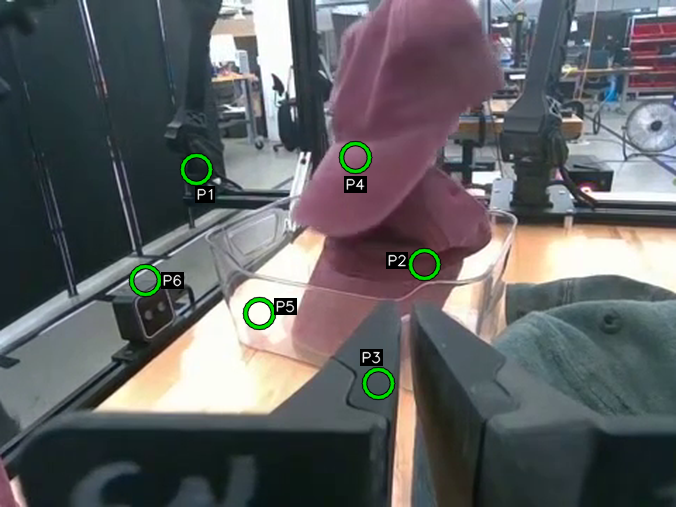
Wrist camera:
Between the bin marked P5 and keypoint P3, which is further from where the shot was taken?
That would be the bin marked P5.
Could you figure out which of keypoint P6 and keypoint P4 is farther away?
That's keypoint P6.
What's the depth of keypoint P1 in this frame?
It's roughly 0.856 meters from the lens.
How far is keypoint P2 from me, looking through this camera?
0.375 meters or so.
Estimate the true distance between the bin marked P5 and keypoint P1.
About 0.526 meters, straight-line.
